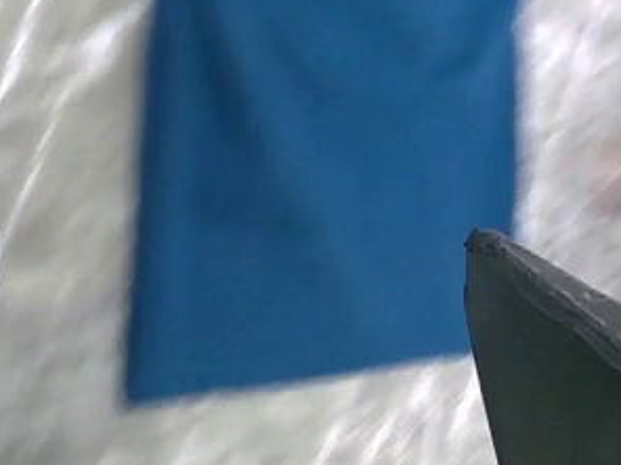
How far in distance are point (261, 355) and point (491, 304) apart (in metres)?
0.20

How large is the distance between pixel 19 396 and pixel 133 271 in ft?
0.18

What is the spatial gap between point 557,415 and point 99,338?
0.685ft

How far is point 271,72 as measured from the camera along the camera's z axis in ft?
0.99

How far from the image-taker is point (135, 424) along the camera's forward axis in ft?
0.99

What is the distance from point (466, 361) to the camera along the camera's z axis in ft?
1.39

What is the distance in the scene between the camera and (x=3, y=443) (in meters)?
0.27

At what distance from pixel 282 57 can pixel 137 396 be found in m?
0.14

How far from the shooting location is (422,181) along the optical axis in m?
0.37

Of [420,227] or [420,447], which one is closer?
[420,227]

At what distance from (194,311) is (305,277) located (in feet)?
0.17

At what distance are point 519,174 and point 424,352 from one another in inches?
4.02

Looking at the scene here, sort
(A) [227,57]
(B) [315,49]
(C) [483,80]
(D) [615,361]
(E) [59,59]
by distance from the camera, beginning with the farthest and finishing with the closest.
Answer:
(C) [483,80] > (B) [315,49] > (A) [227,57] > (E) [59,59] > (D) [615,361]

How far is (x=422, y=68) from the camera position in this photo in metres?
0.36

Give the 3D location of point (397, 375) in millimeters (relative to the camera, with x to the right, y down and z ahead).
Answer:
(40, 65, 391)

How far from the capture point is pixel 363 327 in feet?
1.20

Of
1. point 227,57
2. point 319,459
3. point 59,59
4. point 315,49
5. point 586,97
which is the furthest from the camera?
point 586,97

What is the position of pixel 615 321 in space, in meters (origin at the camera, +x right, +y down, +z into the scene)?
(0.037, 0.011, 0.103)

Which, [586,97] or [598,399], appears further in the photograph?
[586,97]

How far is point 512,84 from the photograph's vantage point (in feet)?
1.33

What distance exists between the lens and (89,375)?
28.7 cm

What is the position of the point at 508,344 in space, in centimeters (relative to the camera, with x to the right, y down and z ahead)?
(3.0, 1.7, 12.8)

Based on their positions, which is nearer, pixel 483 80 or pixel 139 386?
pixel 139 386
